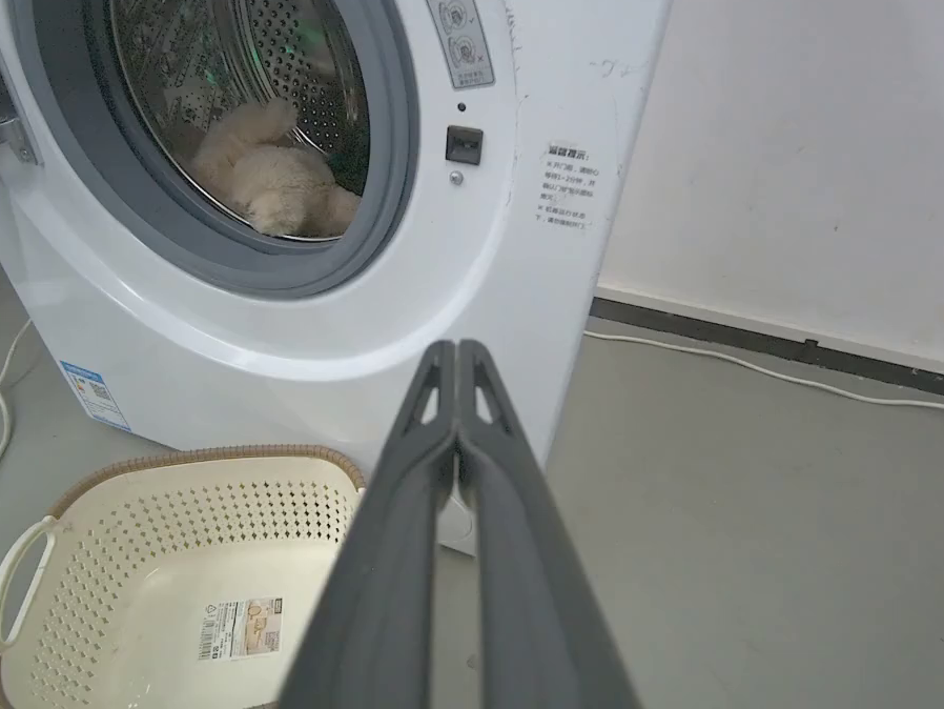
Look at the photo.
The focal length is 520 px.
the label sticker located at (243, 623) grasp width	6.1 centimeters
